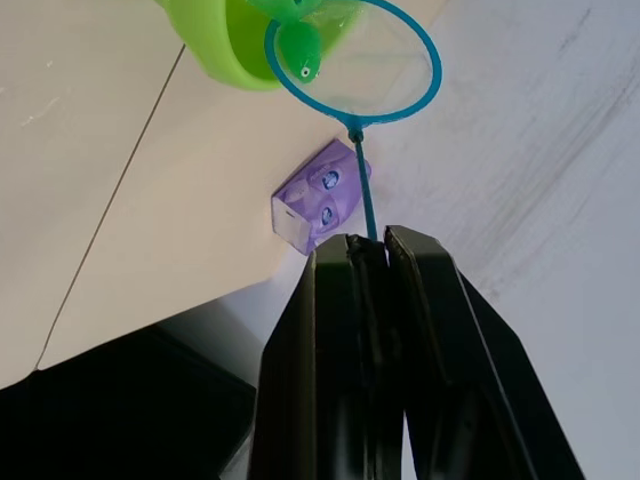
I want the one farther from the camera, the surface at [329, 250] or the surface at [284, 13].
That's the surface at [284, 13].
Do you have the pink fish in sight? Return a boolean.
false
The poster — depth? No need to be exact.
I'd need a view that shows the poster, and this one doesn't.
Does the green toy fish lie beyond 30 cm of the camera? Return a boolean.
false
